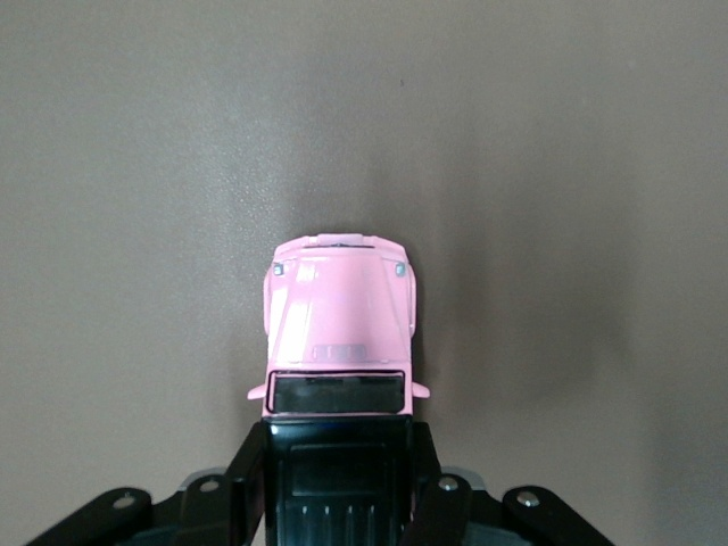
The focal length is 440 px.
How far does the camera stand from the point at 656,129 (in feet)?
0.549

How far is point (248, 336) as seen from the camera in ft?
0.564

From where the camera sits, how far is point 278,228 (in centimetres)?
16.8

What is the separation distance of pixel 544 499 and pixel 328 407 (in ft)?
0.200

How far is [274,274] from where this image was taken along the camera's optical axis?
0.142 m

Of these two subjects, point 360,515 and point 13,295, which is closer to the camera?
point 360,515

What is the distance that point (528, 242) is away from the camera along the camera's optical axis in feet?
0.559

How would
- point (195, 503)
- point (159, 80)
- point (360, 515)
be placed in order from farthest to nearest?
point (159, 80)
point (360, 515)
point (195, 503)

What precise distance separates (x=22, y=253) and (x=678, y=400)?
266 millimetres

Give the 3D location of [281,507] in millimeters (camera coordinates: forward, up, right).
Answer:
(126, -66, -25)

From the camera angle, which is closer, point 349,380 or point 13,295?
point 349,380

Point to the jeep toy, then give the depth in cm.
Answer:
(339, 313), 13.6 cm

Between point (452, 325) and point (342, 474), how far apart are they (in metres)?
0.072

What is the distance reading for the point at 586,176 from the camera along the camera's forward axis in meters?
0.169

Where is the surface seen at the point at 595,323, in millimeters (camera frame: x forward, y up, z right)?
(174, -18, 90)

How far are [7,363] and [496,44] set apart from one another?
0.737ft

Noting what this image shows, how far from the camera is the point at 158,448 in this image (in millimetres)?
176

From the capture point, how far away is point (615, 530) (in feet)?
0.599
